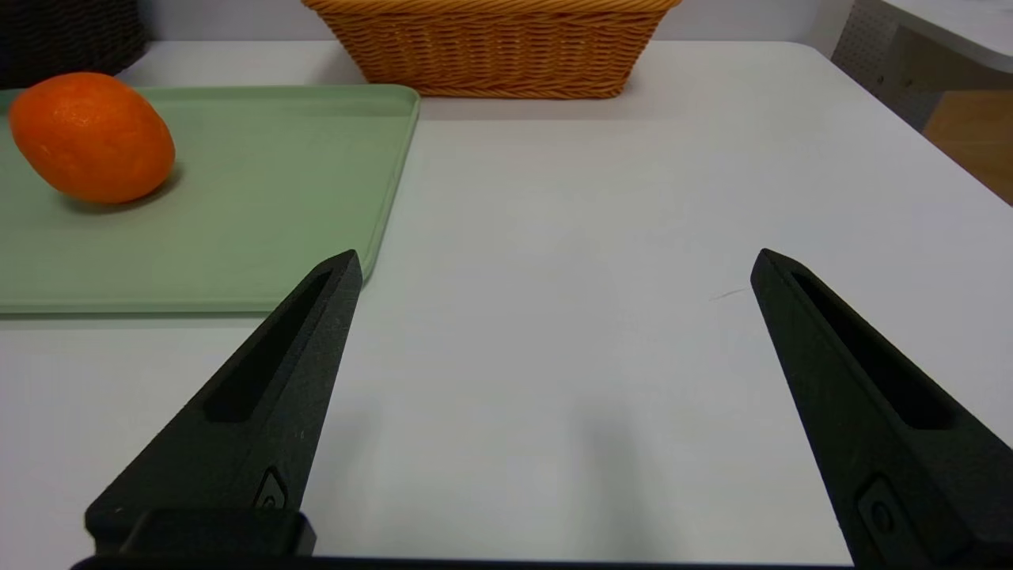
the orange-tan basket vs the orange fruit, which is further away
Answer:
the orange-tan basket
